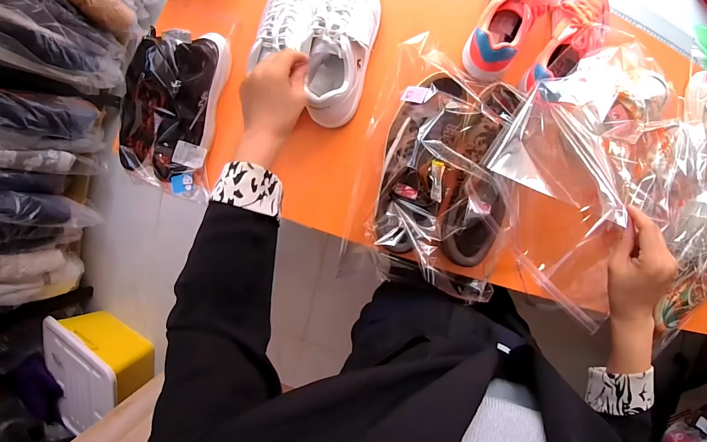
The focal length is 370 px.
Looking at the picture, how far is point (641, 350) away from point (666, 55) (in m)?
0.65

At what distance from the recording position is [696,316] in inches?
21.06

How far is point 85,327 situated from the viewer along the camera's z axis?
1.31 meters

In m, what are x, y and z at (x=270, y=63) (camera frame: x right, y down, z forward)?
(-0.099, -0.177, 0.390)

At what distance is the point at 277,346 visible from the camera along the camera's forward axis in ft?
5.03

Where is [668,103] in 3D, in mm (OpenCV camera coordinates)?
(587, -210, 479)

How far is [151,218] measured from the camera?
5.208 feet

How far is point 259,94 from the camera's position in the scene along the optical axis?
1.297 ft

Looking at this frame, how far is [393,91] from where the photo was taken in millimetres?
581

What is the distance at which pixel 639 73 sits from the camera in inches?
17.41

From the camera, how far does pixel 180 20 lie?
24.96 inches

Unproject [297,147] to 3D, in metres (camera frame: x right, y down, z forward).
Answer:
(-0.101, -0.130, 0.648)

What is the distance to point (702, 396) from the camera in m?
0.92

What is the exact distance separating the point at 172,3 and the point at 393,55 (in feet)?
1.67

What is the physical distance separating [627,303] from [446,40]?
495 millimetres

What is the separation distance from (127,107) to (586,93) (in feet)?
2.58

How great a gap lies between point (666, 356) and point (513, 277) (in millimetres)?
1949
